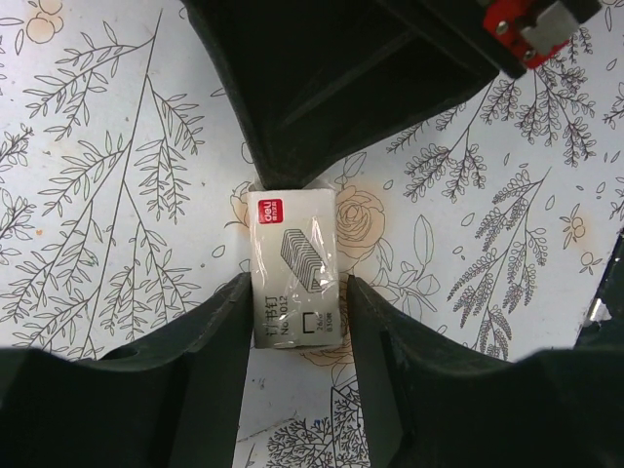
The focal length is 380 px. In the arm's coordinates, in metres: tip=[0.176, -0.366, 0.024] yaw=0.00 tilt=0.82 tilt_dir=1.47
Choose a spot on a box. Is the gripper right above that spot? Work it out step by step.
Box: pixel (295, 283)
Where the gripper would land: (300, 283)
Offset right in the image ≈ -0.003 m
Offset up in the image ≈ 0.003 m
Image right, in the arm's axes = (cos(yaw), sin(yaw)) = (cos(0.00), sin(0.00)) = (1.000, 0.000)
Image up, in the arm's axes = (-sin(yaw), cos(yaw)) = (0.000, 1.000)
Move = offset right × image right + offset up × image up = -0.003 × (1.000, 0.000) + 0.003 × (0.000, 1.000) = (-0.003, 0.003) m
Goal = tip + move = (0.176, -0.366) + (-0.003, 0.003) = (0.173, -0.363) m
Distance to move = √((-0.003)² + 0.003²) = 0.004 m
Lined up (within 0.02 m)? 0.004 < 0.02, so yes
